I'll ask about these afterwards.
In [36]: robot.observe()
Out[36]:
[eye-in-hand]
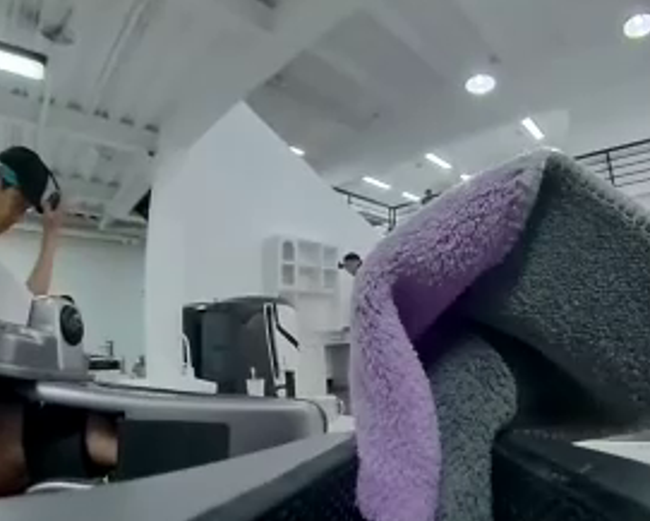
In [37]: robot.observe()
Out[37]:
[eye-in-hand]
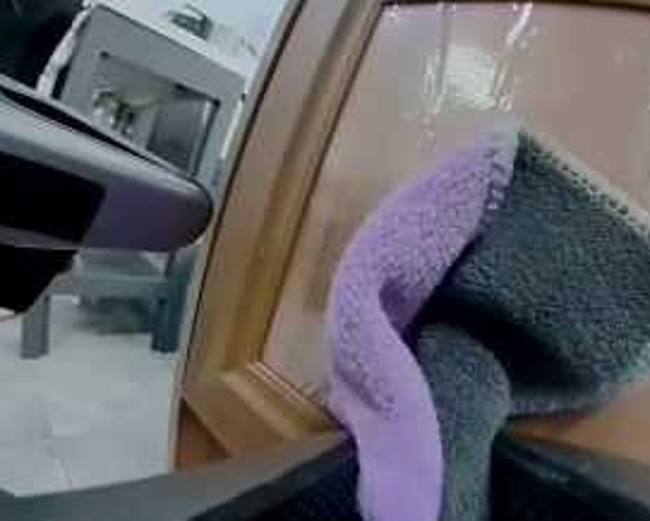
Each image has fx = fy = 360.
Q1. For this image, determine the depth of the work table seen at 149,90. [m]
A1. 0.90 metres.

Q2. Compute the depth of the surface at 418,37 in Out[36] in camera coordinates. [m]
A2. 4.96 metres.

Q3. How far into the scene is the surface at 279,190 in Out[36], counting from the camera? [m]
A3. 4.41 metres.

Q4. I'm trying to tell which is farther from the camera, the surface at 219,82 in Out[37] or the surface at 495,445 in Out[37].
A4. The surface at 219,82 in Out[37].

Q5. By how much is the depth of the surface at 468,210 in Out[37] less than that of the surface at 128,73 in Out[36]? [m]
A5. 2.28 metres.

